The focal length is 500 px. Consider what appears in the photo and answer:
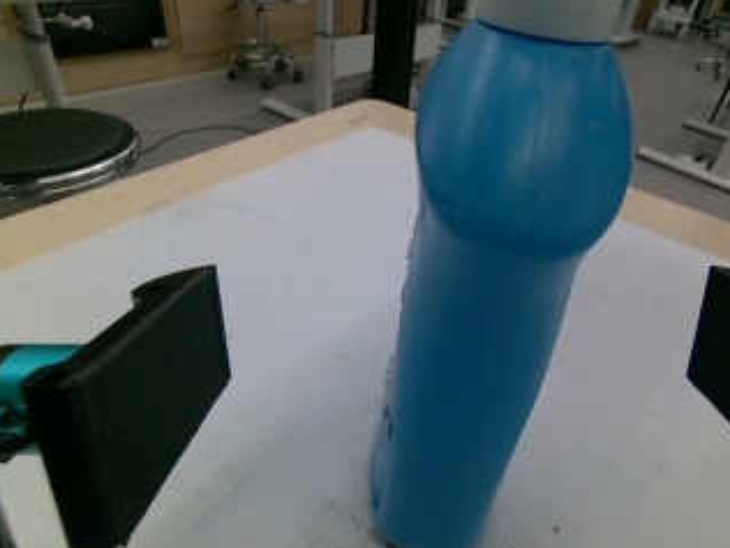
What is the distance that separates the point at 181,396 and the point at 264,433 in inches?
5.86

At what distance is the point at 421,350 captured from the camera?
129 millimetres

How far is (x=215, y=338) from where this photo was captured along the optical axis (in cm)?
9.9

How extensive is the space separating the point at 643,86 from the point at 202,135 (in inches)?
115.28

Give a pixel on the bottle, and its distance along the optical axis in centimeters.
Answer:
(502, 285), 10.5 centimeters

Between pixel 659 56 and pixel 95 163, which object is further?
pixel 659 56

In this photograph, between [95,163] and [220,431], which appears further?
[95,163]

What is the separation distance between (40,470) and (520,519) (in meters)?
0.191

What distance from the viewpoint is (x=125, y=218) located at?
390mm

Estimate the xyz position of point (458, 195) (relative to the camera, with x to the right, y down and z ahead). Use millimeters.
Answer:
(19, -16, 100)

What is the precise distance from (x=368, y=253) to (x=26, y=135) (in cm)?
90.7

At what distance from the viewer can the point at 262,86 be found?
2.514 meters

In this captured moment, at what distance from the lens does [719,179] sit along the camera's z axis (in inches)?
89.10

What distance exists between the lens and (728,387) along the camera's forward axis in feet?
0.269

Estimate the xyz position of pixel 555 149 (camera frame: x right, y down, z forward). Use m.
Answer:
(0.038, -0.025, 0.096)

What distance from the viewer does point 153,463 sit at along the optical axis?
0.251 feet

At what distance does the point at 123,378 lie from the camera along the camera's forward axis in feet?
0.229

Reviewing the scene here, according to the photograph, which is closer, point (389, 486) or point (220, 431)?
point (389, 486)
